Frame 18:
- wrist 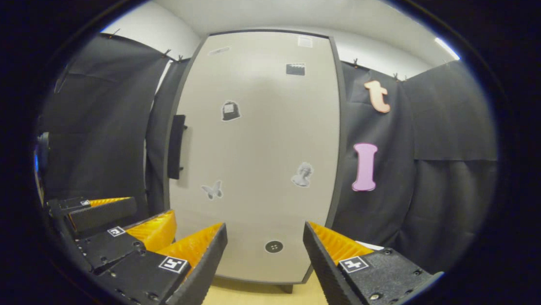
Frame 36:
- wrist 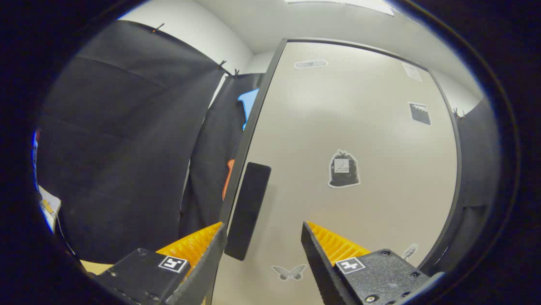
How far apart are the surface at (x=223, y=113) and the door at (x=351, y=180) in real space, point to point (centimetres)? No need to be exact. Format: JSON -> {"estimate_cm": 89}
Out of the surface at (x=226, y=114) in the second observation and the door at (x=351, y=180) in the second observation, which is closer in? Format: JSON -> {"estimate": "door at (x=351, y=180) in the second observation"}
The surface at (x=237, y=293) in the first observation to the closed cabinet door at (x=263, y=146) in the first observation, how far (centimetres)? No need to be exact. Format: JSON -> {"estimate_cm": 49}
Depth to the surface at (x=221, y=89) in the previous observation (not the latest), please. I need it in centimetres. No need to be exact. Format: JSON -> {"estimate_cm": 29}
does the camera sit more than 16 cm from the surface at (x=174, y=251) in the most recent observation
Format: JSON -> {"estimate": false}
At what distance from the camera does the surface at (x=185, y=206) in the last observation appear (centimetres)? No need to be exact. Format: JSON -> {"estimate_cm": 70}
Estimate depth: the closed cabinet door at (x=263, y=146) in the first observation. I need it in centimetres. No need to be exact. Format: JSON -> {"estimate_cm": 28}
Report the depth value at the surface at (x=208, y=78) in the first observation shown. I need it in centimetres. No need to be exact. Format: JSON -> {"estimate_cm": 29}
